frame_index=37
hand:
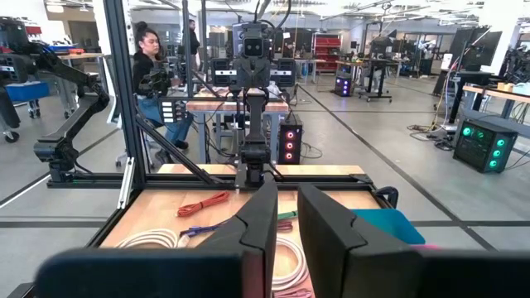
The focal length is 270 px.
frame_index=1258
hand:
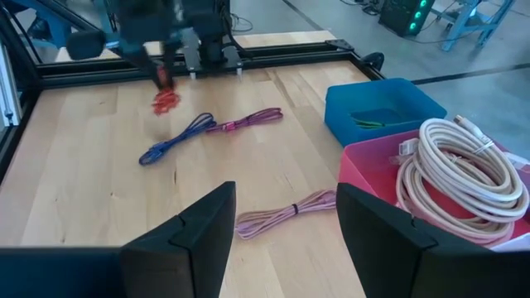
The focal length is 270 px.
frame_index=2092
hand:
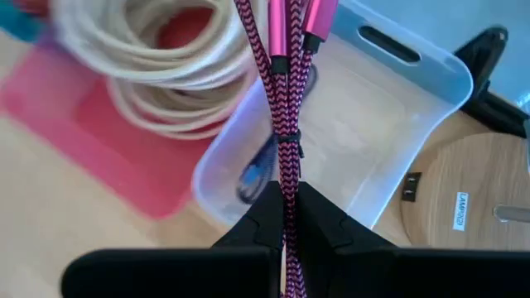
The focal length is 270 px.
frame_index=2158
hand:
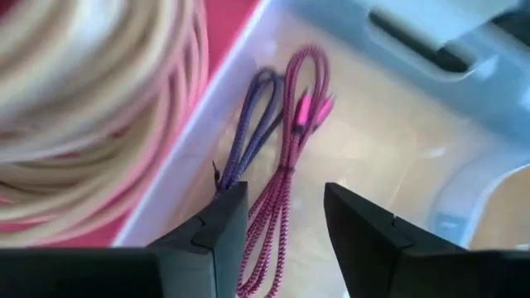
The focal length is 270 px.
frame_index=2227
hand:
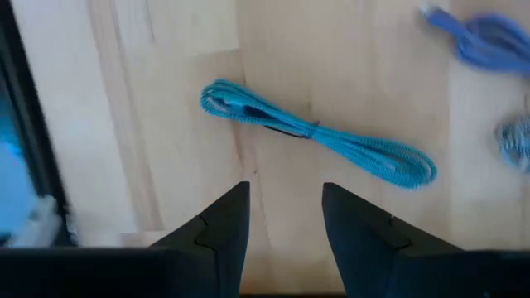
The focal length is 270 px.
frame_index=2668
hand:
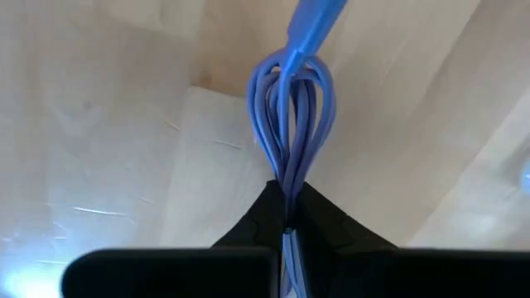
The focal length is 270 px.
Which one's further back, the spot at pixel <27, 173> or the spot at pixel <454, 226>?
The farther one is the spot at pixel <454, 226>.
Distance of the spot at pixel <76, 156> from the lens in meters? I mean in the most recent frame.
It's 0.10 m away.
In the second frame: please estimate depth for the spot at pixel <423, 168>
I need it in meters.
It's 0.36 m away.
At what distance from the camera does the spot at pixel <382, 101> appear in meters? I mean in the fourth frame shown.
Roughly 0.18 m.
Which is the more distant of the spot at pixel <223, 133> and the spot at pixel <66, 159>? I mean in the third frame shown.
The spot at pixel <66, 159> is the farther one.
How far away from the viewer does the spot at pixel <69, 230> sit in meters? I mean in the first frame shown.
I'd say 1.97 m.
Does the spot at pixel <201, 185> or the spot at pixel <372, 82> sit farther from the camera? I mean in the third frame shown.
The farther one is the spot at pixel <372, 82>.
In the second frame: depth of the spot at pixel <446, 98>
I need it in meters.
Close to 2.25 m.
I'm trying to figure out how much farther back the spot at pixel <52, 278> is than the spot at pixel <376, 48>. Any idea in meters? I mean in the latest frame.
The spot at pixel <52, 278> sits 0.03 m further back.
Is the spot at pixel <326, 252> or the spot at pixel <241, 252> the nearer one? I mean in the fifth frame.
It looks like the spot at pixel <241, 252> is nearer.
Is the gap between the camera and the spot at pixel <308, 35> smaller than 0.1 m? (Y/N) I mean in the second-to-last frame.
N.
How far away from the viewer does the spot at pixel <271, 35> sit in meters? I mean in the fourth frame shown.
Maybe 0.17 m.
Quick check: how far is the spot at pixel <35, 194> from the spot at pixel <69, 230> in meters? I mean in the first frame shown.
It's about 0.76 m.
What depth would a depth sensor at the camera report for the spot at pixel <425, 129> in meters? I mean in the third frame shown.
Approximately 0.26 m.
